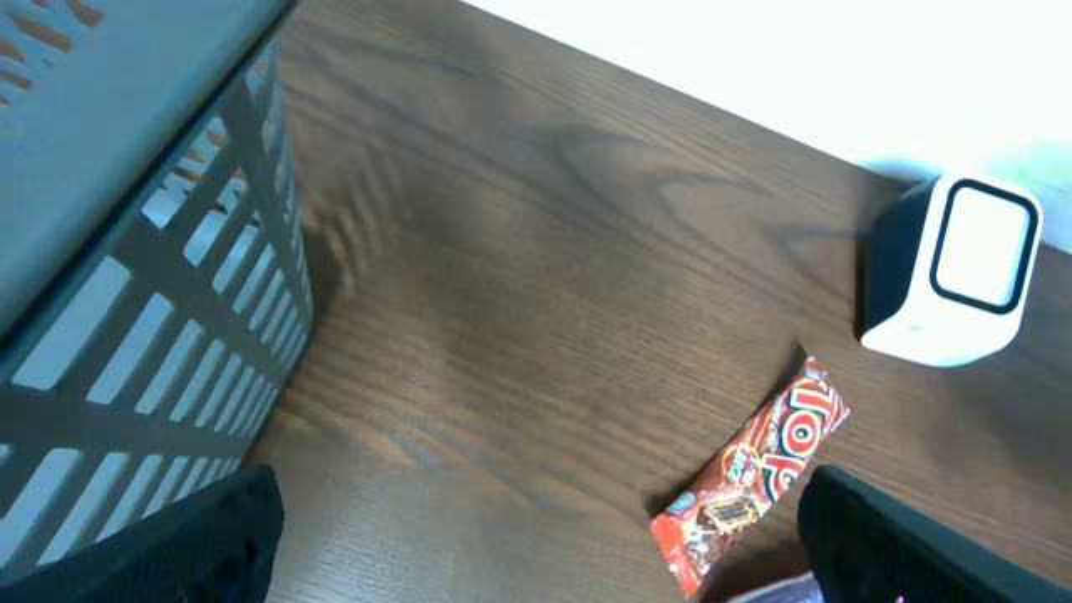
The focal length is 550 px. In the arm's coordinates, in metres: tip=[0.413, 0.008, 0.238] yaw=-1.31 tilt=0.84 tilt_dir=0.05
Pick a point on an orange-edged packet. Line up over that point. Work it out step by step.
Orange-edged packet: at (754, 469)
Going straight down, the gripper lands at: (441, 503)
Gap right in the picture ≈ 0.194 m
Gap up in the picture ≈ 0.023 m
Picture right, in the arm's axes = (cos(yaw), sin(yaw)) = (cos(-1.31), sin(-1.31)) = (0.258, -0.966)
Picture up, in the arm's axes = (-sin(yaw), cos(yaw)) = (0.966, 0.258)
Move = gap right × picture right + gap up × picture up = 0.194 × (0.258, -0.966) + 0.023 × (0.966, 0.258) = (0.072, -0.181) m
Target = tip + move = (0.413, 0.008) + (0.072, -0.181) = (0.485, -0.173) m
Distance to move = √(0.072² + (-0.181)²) = 0.195 m
Lined up to begin with (within 0.02 m)? 0.195 ≥ 0.02, so no
